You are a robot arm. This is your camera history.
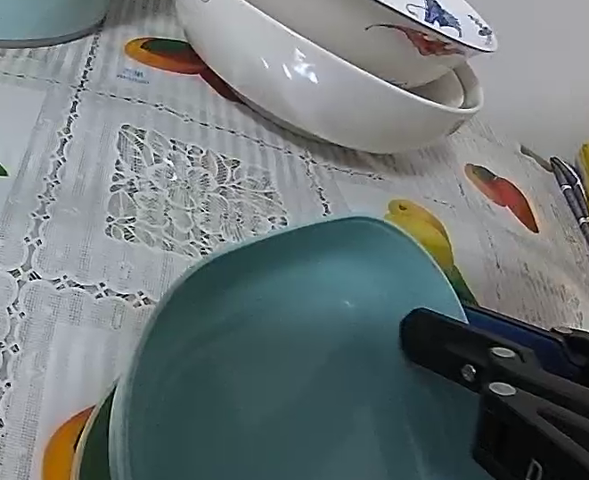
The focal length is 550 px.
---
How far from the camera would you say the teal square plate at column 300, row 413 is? 15.7 cm from the camera.
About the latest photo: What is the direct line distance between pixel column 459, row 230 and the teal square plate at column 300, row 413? The distance is about 19.9 cm.
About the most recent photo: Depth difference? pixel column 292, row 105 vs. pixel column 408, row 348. I'd say 8.3 cm.
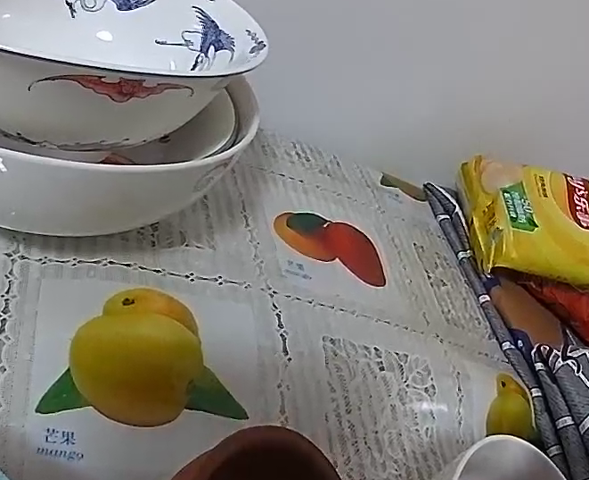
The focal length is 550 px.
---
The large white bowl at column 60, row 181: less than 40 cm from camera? yes
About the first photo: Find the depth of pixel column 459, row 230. Estimated at 32.1 cm.
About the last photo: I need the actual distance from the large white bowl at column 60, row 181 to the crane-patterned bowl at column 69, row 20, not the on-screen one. I'd say 16.5 cm.
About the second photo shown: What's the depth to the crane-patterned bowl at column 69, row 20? Around 28.9 cm.
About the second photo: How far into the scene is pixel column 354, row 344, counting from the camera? About 28.6 cm from the camera.
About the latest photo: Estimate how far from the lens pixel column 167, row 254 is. Somewhere near 26.0 cm.
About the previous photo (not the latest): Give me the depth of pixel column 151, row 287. It's about 19.1 cm away.
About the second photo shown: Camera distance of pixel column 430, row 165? I'd say 49.9 cm.
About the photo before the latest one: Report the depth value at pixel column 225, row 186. I'd estimate 24.6 cm.
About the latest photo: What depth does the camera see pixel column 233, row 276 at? Roughly 27.1 cm.
